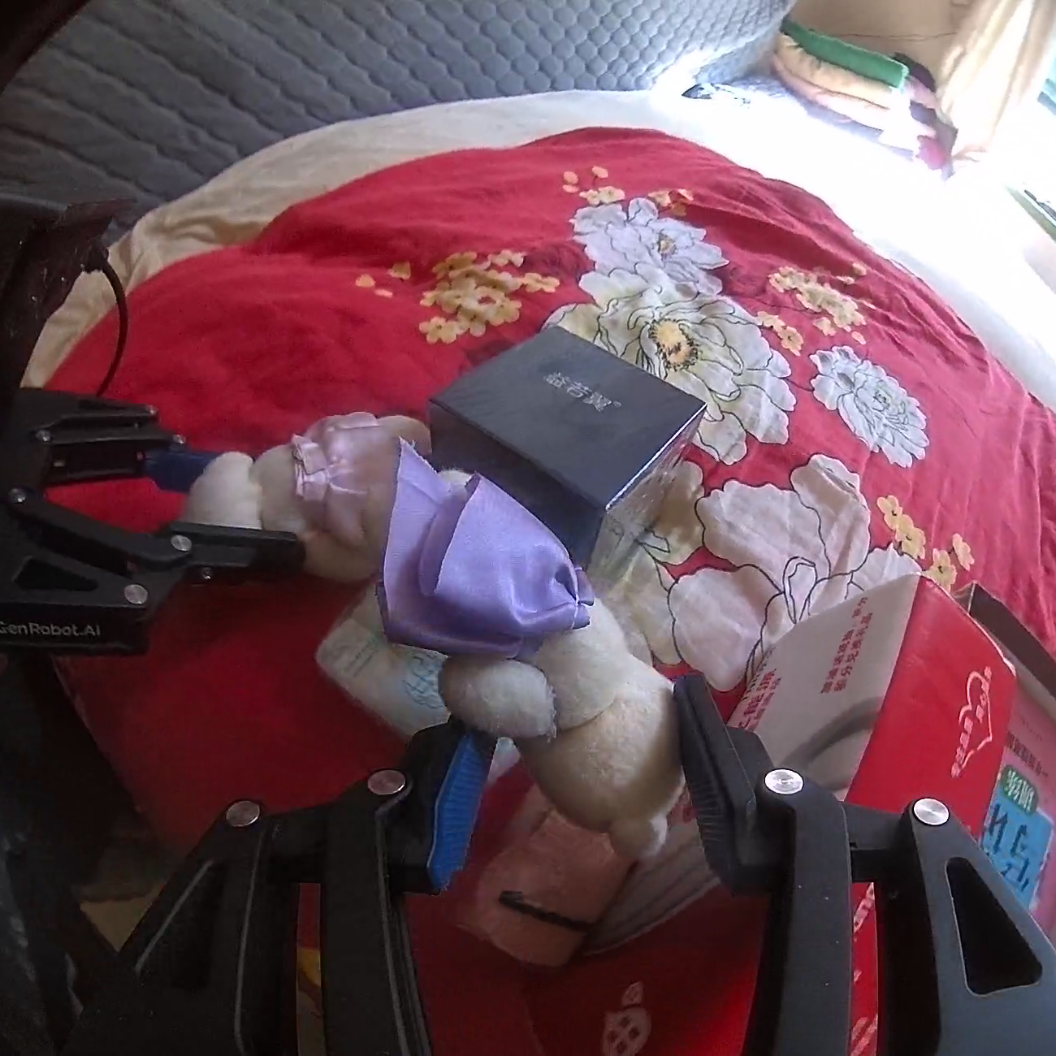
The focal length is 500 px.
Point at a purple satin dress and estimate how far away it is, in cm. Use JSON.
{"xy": [512, 602], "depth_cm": 8.3}
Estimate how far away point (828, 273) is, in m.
0.370
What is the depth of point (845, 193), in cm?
55.9
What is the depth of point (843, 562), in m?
0.219
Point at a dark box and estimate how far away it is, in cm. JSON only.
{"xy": [569, 431], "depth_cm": 15.6}
